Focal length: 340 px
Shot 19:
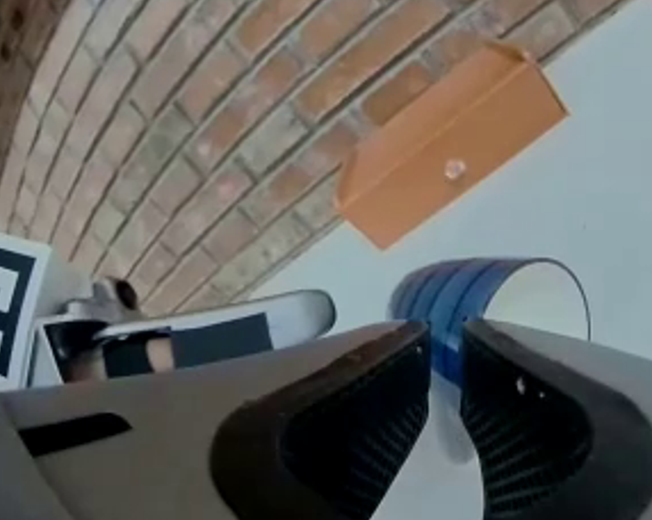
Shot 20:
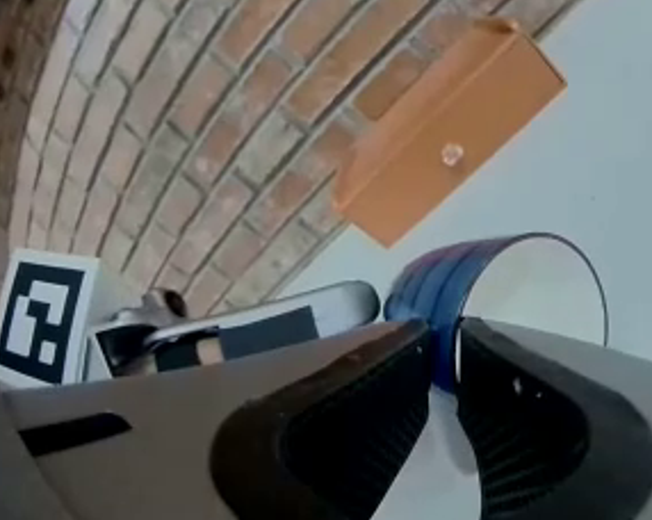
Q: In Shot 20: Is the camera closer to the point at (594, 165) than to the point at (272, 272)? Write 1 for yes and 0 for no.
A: 1
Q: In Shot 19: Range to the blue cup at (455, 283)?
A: Measured from the camera, the blue cup at (455, 283) is 5.8 inches away.
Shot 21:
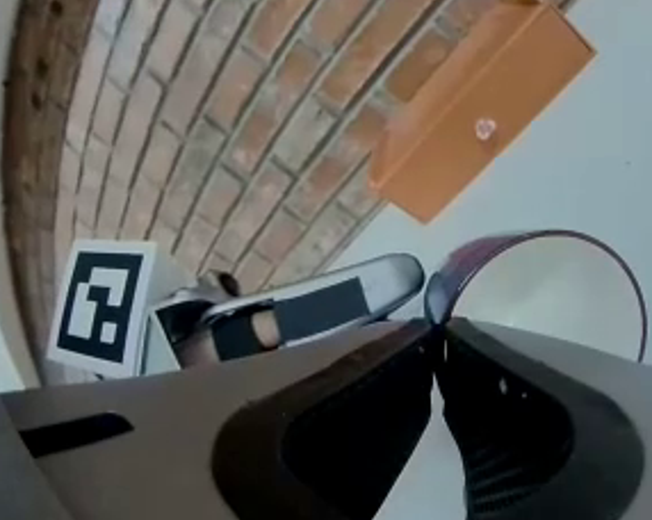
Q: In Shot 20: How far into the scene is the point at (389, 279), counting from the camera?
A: The z-distance from the camera to the point at (389, 279) is 13.0 inches.
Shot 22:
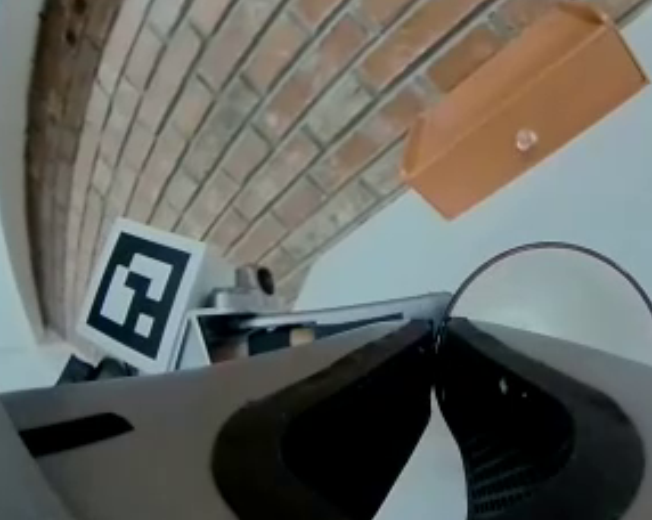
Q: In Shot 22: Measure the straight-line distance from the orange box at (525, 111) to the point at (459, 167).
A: From the orange box at (525, 111) to the point at (459, 167) it is 3.3 inches.
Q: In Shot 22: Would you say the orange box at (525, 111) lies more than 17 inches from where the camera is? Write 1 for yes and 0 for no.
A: 0
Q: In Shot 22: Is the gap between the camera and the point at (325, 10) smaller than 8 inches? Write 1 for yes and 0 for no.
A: 0
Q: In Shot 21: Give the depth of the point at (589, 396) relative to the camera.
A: Measured from the camera, the point at (589, 396) is 2.4 inches away.
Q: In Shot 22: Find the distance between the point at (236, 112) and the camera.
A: The point at (236, 112) has a depth from the camera of 20.0 inches.
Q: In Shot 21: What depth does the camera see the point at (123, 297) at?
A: The camera is separated from the point at (123, 297) by 6.3 inches.
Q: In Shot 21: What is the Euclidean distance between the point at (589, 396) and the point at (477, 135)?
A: In the real scene, the point at (589, 396) and the point at (477, 135) are separated by 10.4 inches, point to point.
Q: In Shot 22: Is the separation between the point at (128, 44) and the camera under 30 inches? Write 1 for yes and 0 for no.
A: 1
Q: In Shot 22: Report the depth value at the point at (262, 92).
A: The range from the camera to the point at (262, 92) is 18.3 inches.
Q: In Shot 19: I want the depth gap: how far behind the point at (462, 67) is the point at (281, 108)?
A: How much farther the point at (281, 108) is than the point at (462, 67) from the camera: 3.8 inches.
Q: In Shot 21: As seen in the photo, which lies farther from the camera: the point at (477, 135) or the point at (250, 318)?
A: Of the point at (477, 135) and the point at (250, 318), the camera is farther from the point at (477, 135).
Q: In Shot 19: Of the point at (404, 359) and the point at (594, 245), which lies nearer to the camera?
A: In the depth comparison of the point at (404, 359) and the point at (594, 245), the closer one is the point at (404, 359).
